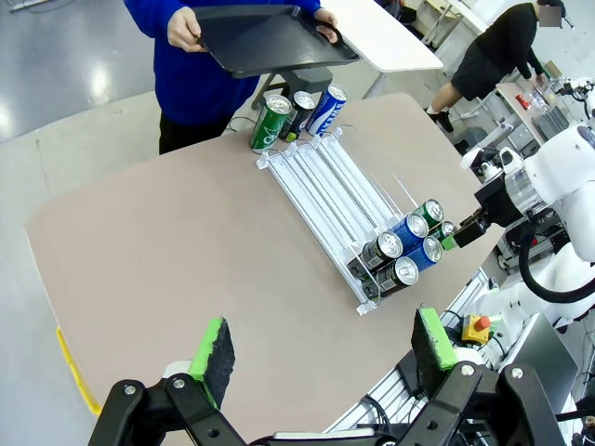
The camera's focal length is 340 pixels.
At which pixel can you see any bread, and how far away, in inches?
I don't see the bread anywhere in the frame.
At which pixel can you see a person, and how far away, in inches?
(x=190, y=88), 30 inches
